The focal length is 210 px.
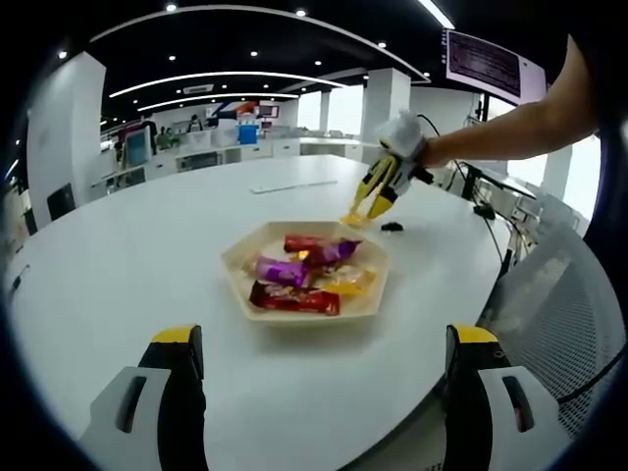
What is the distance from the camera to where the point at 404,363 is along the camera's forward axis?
0.161 m

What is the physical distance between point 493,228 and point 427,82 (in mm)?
5187

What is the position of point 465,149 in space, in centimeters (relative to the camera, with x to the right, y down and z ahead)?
(26.3, -16.3, 28.8)

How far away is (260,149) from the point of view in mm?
2272

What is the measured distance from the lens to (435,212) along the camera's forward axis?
52.9 centimetres

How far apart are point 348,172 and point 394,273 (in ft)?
2.218

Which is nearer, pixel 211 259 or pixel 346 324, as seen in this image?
pixel 346 324

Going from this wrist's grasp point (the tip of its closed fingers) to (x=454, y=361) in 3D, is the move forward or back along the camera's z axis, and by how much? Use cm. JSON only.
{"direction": "back", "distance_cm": 5.8}

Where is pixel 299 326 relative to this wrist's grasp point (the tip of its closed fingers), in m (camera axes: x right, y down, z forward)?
(-0.021, 0.041, 0.078)

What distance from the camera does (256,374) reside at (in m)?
0.146

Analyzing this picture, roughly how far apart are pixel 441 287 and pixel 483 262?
15.7 cm

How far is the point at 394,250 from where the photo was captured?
339 mm

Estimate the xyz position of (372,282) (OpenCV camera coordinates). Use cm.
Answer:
(6.3, 5.5, 25.1)

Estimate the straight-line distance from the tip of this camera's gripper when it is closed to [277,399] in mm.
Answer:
87

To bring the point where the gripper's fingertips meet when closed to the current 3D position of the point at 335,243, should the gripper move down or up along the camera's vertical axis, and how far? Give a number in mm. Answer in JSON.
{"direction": "up", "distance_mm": 42}

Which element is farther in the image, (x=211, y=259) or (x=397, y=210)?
(x=397, y=210)

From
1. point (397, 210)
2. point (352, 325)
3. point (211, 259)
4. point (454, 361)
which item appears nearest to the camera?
point (454, 361)

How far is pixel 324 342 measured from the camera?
0.602ft

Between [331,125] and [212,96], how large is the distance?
13.081 ft

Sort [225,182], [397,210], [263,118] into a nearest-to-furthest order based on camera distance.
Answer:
[397,210] → [225,182] → [263,118]

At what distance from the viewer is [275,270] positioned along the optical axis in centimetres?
24.2

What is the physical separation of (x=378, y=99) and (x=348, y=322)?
4751 mm

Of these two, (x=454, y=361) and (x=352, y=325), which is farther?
(x=352, y=325)

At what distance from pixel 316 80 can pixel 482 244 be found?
619.5 centimetres

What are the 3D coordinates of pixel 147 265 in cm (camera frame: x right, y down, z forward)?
(-28.6, 4.4, 24.8)

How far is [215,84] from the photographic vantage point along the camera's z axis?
420.6 cm

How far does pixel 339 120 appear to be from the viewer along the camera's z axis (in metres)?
5.319
